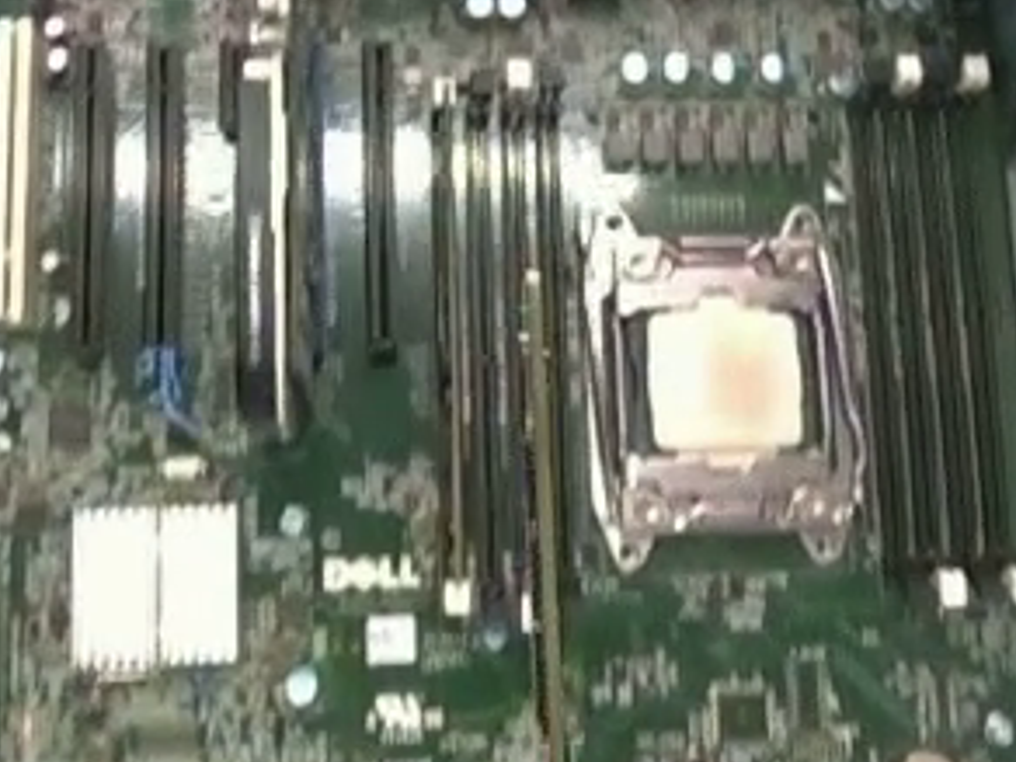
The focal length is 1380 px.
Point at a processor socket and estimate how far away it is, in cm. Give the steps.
Location: (725, 412)
Edges: (714, 236), (729, 535)
Size in the image = √((729 - 714)² + (535 - 236)²) = 299 px
Actual size ≈ 8.5 cm
Distance = focal length · actual size / size in the image = 1380 · 8.5 / 299 = 39.2 cm
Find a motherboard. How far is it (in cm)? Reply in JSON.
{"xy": [461, 314], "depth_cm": 39.3}
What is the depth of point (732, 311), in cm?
39.4
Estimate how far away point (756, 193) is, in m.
0.406
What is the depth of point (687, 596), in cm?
38.5
